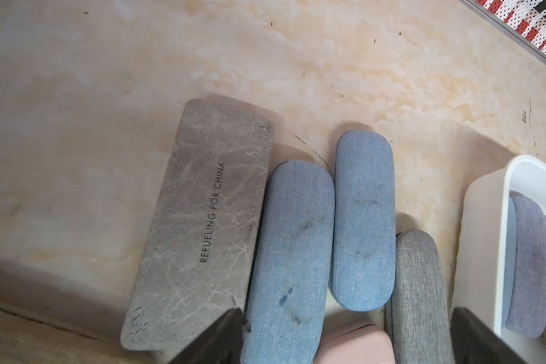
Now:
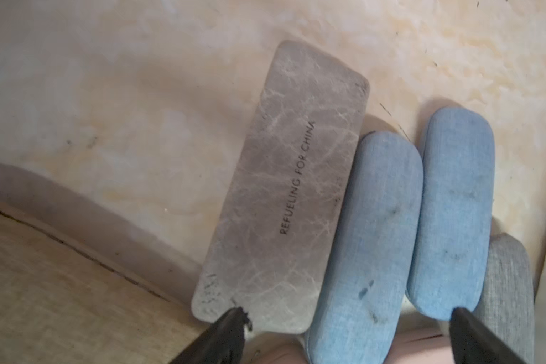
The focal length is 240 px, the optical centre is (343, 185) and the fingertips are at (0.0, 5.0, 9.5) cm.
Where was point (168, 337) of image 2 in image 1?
out of view
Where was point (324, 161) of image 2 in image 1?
[236, 194]
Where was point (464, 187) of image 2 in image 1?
[368, 196]
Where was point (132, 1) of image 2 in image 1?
[47, 80]
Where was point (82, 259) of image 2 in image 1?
[9, 317]
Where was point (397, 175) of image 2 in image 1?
[306, 195]
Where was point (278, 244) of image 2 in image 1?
[199, 272]
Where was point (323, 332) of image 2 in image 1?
[249, 340]
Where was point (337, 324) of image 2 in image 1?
[261, 331]
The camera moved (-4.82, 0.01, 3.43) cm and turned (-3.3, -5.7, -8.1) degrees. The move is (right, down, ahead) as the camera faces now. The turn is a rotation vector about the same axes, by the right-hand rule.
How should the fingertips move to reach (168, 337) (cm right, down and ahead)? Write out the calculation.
Same point in image 1: out of view, so can't triangulate
Depth by eye: about 11.6 cm
Right of the camera: about -8.5 cm
Down from the camera: about 6.9 cm
From the fingertips = (right, down, depth) - fingertips = (-8.5, 6.9, 11.6) - (0.0, 5.0, 9.5) = (-8.5, 1.9, 2.1) cm
Would closing now pinch that exact spot? no
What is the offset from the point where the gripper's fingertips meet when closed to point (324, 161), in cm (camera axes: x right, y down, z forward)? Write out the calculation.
Same point in image 1: (236, 194)
Lens distortion: small
Without the rotation = (236, 194) rotated by (3.3, 5.7, 8.1) degrees = (264, 167)
Parallax in x = 264 - 324 = -60 px
Pixels from centre = 264 - 343 = -79 px
Depth = (focal length * move right - pixels from centre * move ahead) / parallax = (240 * (-4.82) - (-79) * 3.43) / (-60) = (-1156.8 - (-270.97)) / (-60) = -885.83 / (-60) = 14.8 cm
Right of the camera = (x - centre x) * depth / focal length = (324 - 343) * 14.8 / 240 = -1.2 cm
Down from the camera = (y - centre y) * depth / focal length = (161 - 185) * 14.8 / 240 = -1.5 cm
From the fingertips = (right, down, depth) - fingertips = (-1.2, -1.5, 14.8) - (0.0, 5.0, 9.5) = (-1.2, -6.5, 5.3) cm
Would closing now pinch that exact spot? no
